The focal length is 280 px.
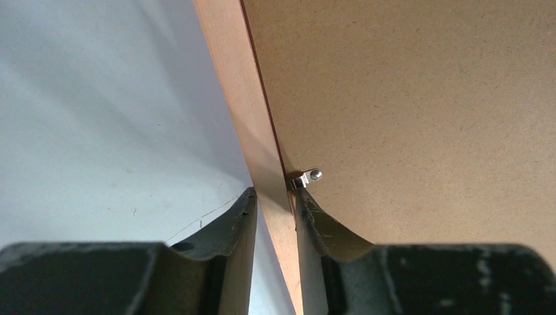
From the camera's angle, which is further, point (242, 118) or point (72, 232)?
point (72, 232)

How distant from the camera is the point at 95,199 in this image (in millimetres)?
153

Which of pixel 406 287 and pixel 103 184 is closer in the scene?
pixel 406 287

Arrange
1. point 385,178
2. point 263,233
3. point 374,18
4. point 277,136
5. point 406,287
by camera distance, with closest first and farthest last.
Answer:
point 406,287 < point 374,18 < point 277,136 < point 385,178 < point 263,233

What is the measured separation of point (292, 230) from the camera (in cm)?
15.3

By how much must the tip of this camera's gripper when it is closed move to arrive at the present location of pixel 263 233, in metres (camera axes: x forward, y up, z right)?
(0.029, -0.029, -0.009)

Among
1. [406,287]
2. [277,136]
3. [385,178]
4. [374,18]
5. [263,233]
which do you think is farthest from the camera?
[263,233]

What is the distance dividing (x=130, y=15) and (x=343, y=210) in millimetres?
140

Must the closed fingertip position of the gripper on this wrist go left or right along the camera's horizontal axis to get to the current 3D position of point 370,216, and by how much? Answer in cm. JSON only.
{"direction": "right", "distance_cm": 5.6}

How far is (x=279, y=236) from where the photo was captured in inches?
6.12

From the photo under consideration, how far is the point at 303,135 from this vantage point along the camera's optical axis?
0.441 feet

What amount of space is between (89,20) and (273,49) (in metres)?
0.07

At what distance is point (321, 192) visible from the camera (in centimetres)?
15.5

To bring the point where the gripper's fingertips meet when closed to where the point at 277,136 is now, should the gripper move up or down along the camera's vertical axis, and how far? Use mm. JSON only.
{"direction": "up", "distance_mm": 29}

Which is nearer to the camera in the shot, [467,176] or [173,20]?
[173,20]

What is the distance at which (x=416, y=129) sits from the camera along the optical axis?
0.453 feet

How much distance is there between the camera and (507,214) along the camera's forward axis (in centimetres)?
17.7

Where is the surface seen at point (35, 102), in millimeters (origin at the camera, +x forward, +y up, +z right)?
(122, 24, -107)

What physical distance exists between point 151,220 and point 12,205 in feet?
0.23

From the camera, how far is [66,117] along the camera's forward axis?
0.417 feet

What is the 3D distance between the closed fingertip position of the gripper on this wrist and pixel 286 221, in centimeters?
1.5

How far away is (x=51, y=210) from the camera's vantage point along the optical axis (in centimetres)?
15.3

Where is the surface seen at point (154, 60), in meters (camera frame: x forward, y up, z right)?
(0.118, 0.041, -0.053)

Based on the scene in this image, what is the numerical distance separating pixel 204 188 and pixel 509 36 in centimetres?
15.8

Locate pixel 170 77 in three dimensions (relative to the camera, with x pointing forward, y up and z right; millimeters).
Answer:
(123, 35, -48)

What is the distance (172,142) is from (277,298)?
0.15 m
